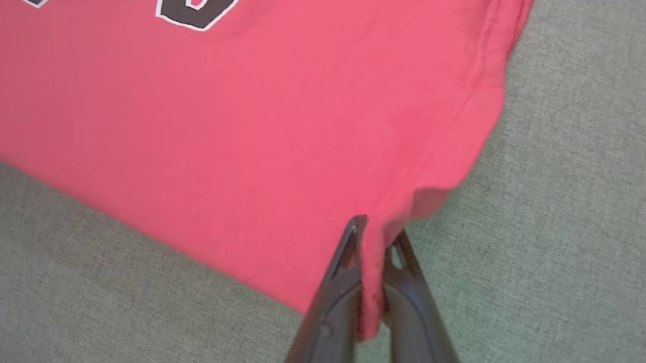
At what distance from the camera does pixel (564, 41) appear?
17.8 cm.
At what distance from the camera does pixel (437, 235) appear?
16.1 cm.
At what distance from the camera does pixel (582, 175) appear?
15.7 cm.
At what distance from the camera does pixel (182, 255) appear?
18.3 cm.
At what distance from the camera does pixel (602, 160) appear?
15.7 cm.
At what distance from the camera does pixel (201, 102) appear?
18.6 cm.
